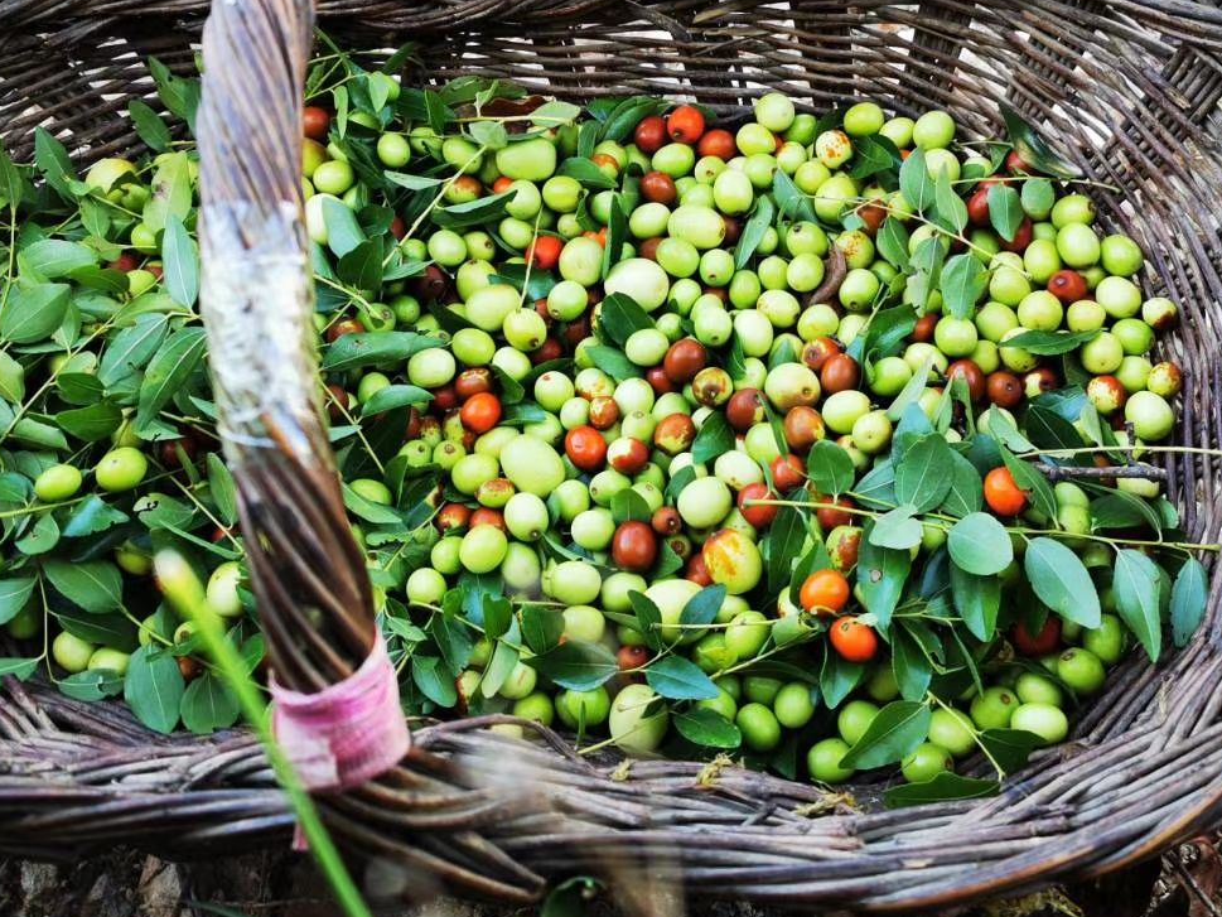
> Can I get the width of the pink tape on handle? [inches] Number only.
1.7
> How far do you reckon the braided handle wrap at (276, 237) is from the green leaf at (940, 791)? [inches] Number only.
12.8
